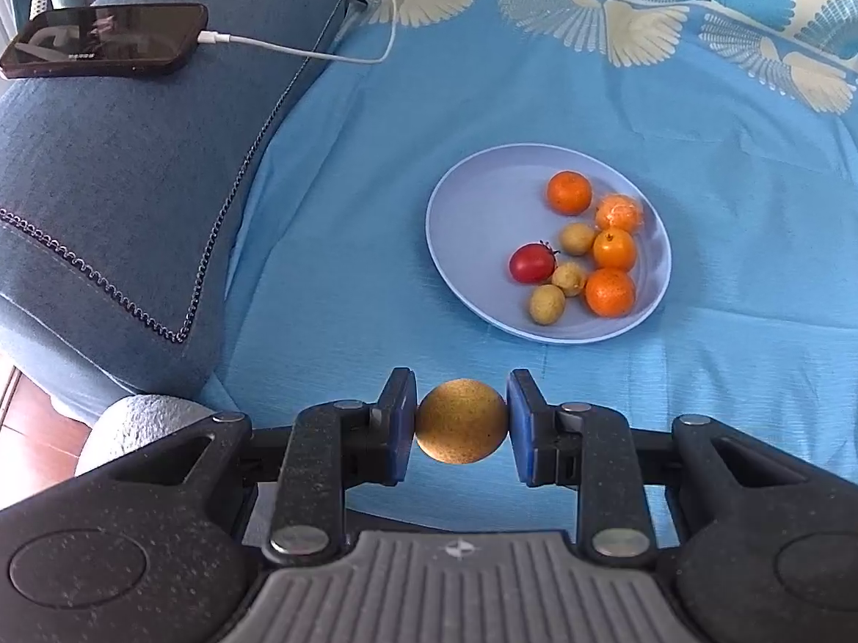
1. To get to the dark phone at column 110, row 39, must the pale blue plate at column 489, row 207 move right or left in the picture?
left
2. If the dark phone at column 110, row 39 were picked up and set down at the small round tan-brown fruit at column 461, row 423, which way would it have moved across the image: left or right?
right
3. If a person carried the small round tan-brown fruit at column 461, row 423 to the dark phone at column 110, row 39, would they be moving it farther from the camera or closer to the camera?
farther
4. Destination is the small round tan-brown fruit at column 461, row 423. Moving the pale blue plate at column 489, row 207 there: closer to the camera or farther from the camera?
closer
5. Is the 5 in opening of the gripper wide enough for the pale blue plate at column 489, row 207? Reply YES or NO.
NO
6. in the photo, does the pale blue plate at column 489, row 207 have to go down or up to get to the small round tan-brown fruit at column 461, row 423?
down
